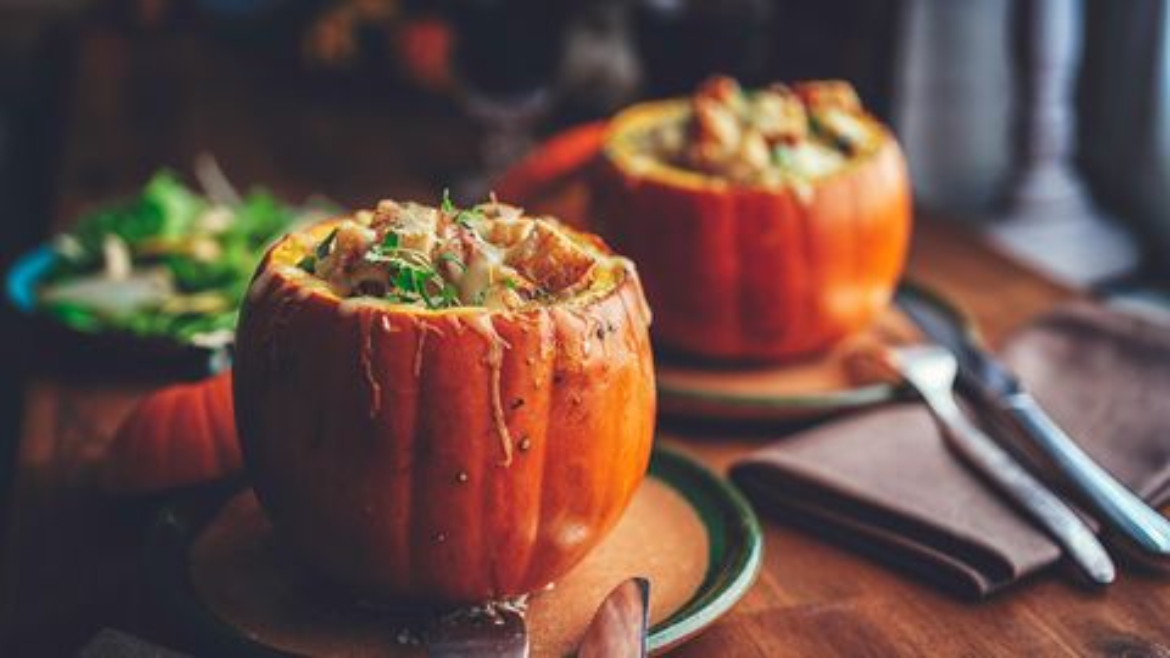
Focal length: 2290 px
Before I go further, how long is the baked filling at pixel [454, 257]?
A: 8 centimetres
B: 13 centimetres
B
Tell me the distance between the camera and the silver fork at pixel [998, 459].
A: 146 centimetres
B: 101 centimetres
B
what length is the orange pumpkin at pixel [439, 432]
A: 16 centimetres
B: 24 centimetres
A
